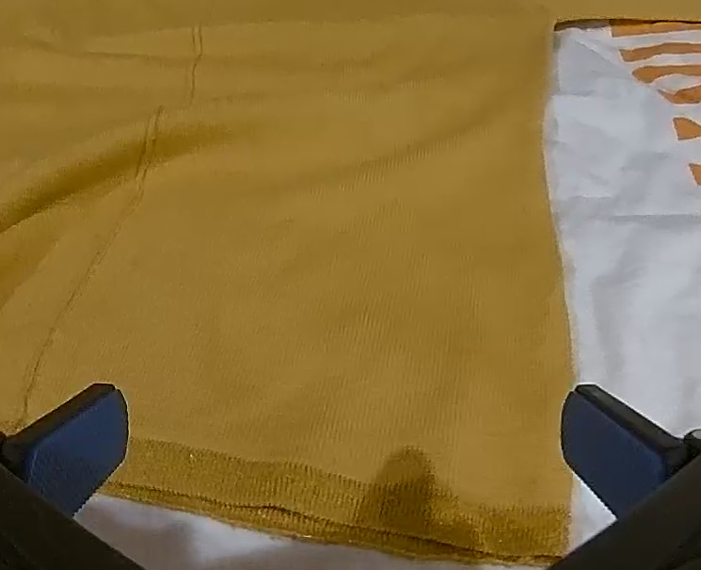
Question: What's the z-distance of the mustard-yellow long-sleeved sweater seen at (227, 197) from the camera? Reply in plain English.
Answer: The mustard-yellow long-sleeved sweater seen at (227, 197) sits about 0.279 m away.

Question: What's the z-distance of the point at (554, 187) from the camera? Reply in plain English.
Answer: The point at (554, 187) sits about 0.285 m away.

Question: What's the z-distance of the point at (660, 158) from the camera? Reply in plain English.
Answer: The point at (660, 158) sits about 0.295 m away.

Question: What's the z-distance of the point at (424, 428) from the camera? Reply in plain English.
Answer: The point at (424, 428) sits about 0.211 m away.

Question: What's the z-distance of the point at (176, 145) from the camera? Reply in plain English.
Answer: The point at (176, 145) sits about 0.296 m away.

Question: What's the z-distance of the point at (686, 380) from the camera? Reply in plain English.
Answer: The point at (686, 380) sits about 0.219 m away.

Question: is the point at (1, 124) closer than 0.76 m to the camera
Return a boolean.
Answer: True

